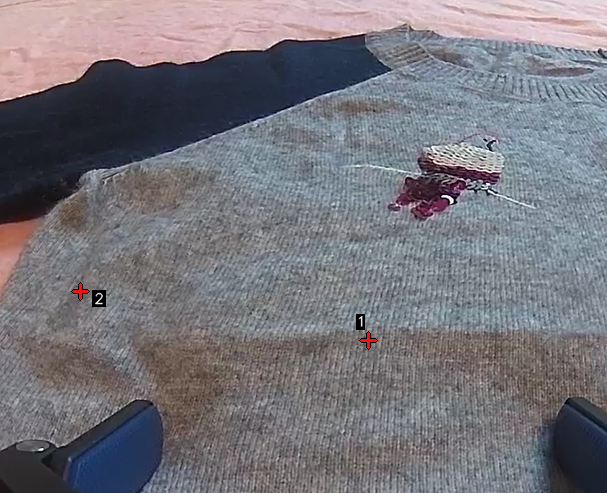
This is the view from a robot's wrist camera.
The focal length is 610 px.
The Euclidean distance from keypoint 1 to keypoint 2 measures 0.091 m.
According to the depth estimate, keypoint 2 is 0.184 m from the camera.
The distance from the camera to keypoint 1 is 0.166 m.
